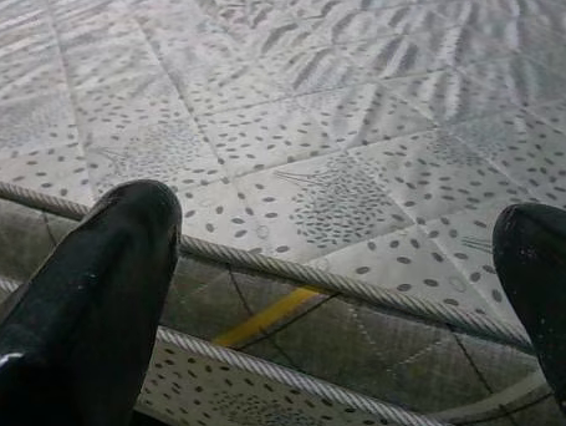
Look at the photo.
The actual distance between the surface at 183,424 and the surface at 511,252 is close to 40.4 cm.
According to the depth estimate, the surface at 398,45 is 57.2 cm from the camera.
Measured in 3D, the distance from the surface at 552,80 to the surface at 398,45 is 17.1 cm.
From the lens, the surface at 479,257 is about 31.6 cm away.
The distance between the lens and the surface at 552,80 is 50.4 cm.
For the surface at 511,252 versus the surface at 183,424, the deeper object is the surface at 183,424.
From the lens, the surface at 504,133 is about 42.3 cm away.
